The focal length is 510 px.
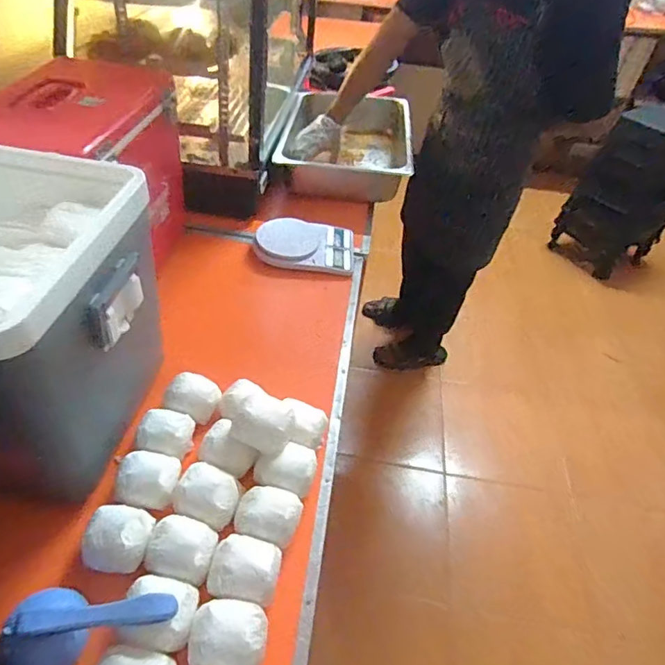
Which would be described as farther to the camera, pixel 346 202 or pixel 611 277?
pixel 611 277

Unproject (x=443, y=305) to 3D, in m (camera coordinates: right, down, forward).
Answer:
(0.430, -0.109, 2.038)

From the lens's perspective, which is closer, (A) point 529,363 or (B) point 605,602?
(B) point 605,602

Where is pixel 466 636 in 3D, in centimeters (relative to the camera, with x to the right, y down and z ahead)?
(35.5, 81.6, 141.1)

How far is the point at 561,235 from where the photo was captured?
266.3 cm

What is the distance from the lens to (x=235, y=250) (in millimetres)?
1099

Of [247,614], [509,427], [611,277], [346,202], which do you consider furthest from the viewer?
[611,277]

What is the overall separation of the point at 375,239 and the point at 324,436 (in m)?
1.49

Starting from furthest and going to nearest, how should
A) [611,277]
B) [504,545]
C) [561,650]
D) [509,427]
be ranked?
[611,277] > [509,427] > [504,545] > [561,650]

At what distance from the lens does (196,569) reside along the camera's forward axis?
59.5 cm

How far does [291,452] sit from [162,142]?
591 mm

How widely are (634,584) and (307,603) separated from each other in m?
1.36

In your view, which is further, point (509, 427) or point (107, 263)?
point (509, 427)

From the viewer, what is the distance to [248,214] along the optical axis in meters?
1.24

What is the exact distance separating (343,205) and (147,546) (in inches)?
35.57

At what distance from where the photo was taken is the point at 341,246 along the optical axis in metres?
1.12

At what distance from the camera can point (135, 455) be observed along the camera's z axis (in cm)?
68.7

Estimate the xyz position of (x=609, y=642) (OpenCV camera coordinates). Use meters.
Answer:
(0.743, 0.839, 1.459)

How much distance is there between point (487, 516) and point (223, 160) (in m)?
1.30

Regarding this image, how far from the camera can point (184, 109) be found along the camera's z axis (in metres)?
1.32

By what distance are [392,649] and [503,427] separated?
90.6cm

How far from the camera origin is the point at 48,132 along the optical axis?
759mm

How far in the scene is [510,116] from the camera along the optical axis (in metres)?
1.64
